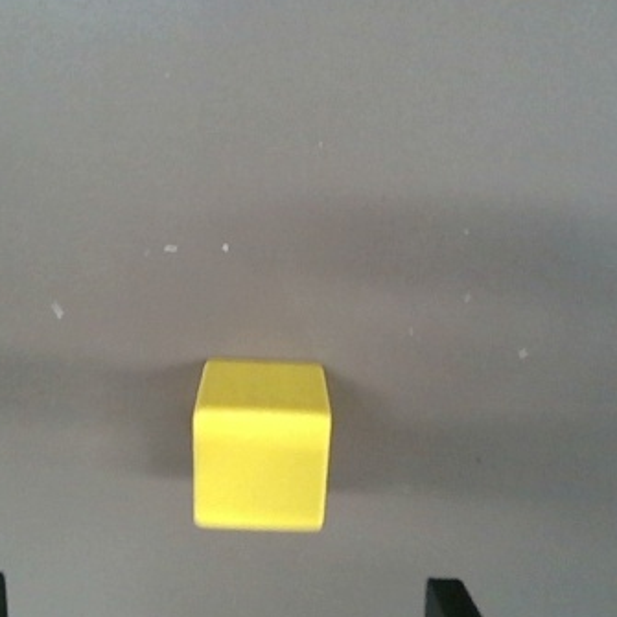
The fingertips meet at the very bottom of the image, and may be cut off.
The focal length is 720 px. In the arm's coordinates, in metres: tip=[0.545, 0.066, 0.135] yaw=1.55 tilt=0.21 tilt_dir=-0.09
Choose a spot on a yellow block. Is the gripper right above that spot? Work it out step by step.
Yellow block: at (262, 411)
Where the gripper would land: (240, 409)
Offset right in the picture ~ 0.008 m
Offset up in the picture ~ -0.001 m
Picture right, in the arm's axes = (cos(yaw), sin(yaw)) = (cos(1.55), sin(1.55)) = (0.021, 1.000)
Picture up, in the arm's axes = (-sin(yaw), cos(yaw)) = (-1.000, 0.021)
Move = offset right * picture right + offset up * picture up = 0.008 * (0.021, 1.000) + (-0.001) * (-1.000, 0.021) = (0.001, 0.008) m
Target = tip + move = (0.545, 0.066) + (0.001, 0.008) = (0.546, 0.074) m
Distance to move = sqrt(0.001**2 + 0.008**2) = 0.008 m
Lined up (within 0.02 m)? 0.008 < 0.02, so yes
